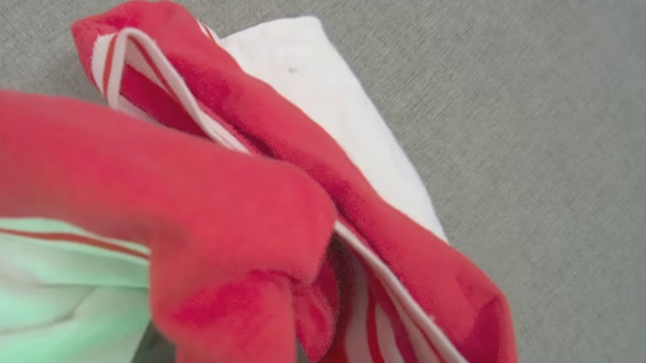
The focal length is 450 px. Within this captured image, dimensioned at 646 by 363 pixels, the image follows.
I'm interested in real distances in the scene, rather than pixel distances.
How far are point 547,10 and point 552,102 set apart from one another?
0.054 meters

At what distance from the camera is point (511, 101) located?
254 millimetres

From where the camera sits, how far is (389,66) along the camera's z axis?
231 mm

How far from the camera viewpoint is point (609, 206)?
0.268 metres

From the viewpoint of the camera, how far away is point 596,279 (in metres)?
0.255

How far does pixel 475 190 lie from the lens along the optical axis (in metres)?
0.233

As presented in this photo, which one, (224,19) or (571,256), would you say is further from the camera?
(571,256)

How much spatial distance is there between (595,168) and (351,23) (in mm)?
152

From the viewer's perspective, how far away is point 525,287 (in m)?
0.234

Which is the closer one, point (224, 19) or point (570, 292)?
point (224, 19)

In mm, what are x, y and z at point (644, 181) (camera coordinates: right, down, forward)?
(176, 1, 283)

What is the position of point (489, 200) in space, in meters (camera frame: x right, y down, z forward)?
(0.079, 0.010, 0.236)

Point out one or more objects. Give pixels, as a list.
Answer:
- garment (55,161)

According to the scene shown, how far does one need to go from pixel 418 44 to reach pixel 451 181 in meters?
0.070

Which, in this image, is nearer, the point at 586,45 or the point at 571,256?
the point at 571,256

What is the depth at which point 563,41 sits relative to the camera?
280mm

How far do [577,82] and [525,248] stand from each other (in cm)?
10.1

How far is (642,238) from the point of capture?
0.897ft
